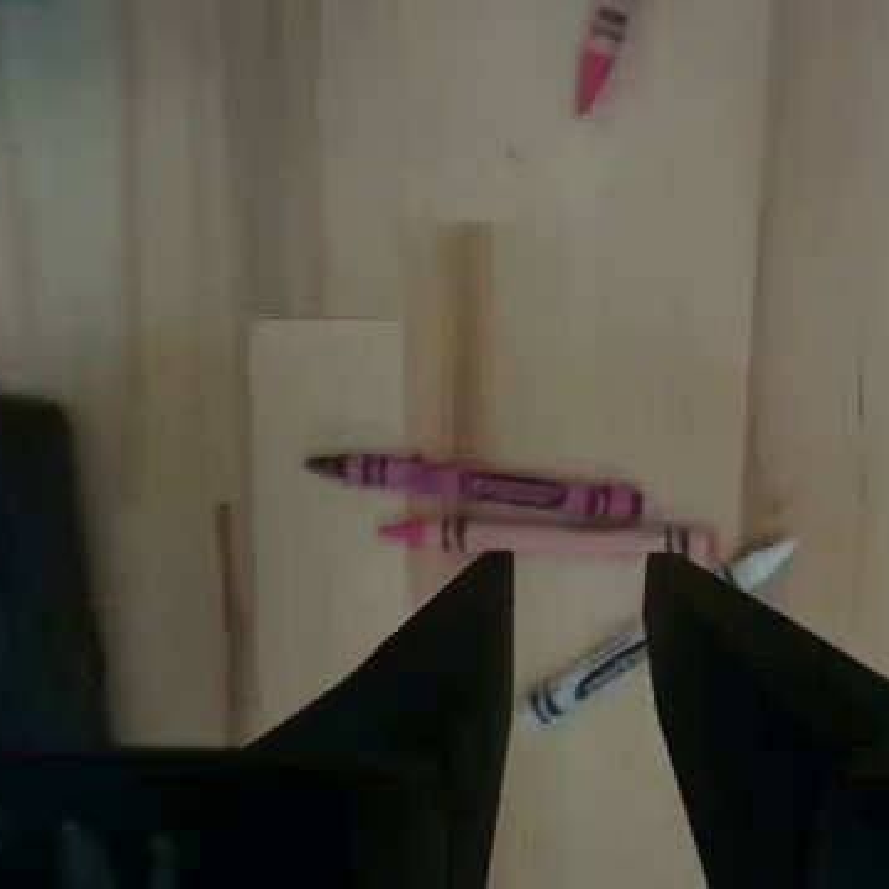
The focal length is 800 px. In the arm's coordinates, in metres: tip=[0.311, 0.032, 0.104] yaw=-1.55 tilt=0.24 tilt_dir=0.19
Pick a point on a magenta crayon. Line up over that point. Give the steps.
Magenta crayon: pixel (480, 482)
Where the gripper would land: (578, 478)
Offset right in the image ≈ -0.026 m
Offset up in the image ≈ 0.000 m
Image right, in the arm's axes = (cos(yaw), sin(yaw)) = (cos(-1.55), sin(-1.55)) = (0.021, -1.000)
Image up, in the arm's axes = (-sin(yaw), cos(yaw)) = (1.000, 0.021)
Move = offset right × image right + offset up × image up = -0.026 × (0.021, -1.000) + 0.000 × (1.000, 0.021) = (-0.001, 0.026) m
Target = tip + move = (0.311, 0.032) + (-0.001, 0.026) = (0.310, 0.058) m
Length of the move = √((-0.001)² + 0.026²) = 0.026 m
Lined up before moving (within 0.02 m)? 0.026 ≥ 0.02, so no
